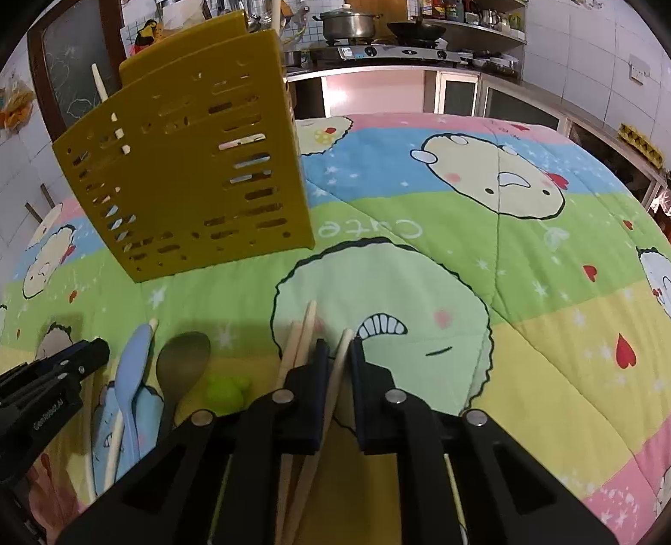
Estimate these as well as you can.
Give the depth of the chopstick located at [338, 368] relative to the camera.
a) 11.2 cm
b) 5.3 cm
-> a
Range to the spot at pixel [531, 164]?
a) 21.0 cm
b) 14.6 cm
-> a
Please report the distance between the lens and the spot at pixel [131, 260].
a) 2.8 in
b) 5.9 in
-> b
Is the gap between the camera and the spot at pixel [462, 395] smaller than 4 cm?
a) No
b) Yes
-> a
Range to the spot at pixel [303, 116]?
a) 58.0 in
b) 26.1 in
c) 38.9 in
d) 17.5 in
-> c
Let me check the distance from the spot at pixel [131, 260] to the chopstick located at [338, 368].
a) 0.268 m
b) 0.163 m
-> b
